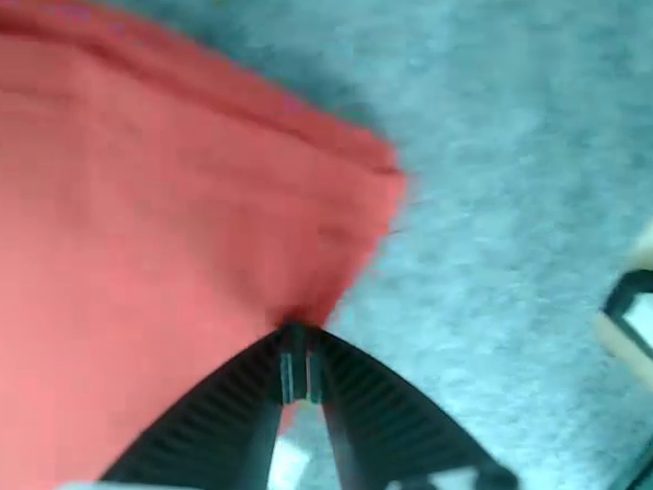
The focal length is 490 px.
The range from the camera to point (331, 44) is 116 millimeters.
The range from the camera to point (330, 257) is 134 millimeters.
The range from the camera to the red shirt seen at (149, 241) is 130 millimeters.
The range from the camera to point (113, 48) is 106 millimeters.
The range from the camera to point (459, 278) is 150 millimeters.
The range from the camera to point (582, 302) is 155 millimeters.
